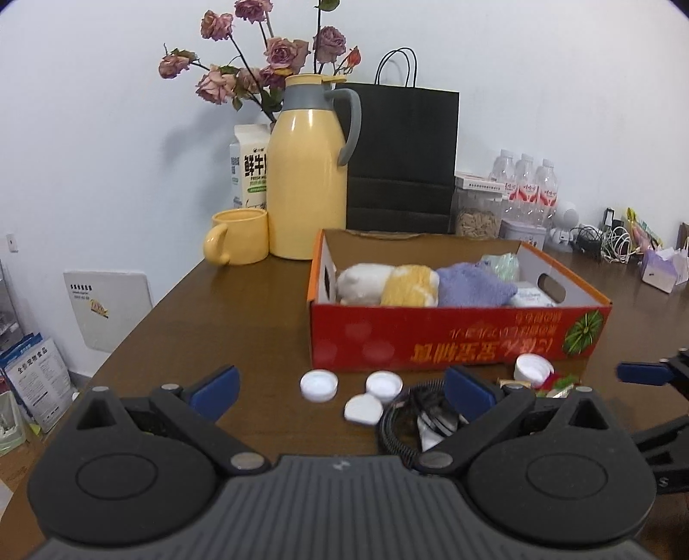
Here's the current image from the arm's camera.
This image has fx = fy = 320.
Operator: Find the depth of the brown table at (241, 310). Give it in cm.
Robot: Around 37.3 cm
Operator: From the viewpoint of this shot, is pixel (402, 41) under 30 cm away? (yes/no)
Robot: No
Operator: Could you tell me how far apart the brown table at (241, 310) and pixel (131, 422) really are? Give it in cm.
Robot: Around 31.4 cm
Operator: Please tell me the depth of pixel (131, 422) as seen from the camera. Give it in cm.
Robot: Around 6.6 cm
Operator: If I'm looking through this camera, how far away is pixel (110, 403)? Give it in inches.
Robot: Around 2.8 in
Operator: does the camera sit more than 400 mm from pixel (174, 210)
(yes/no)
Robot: Yes
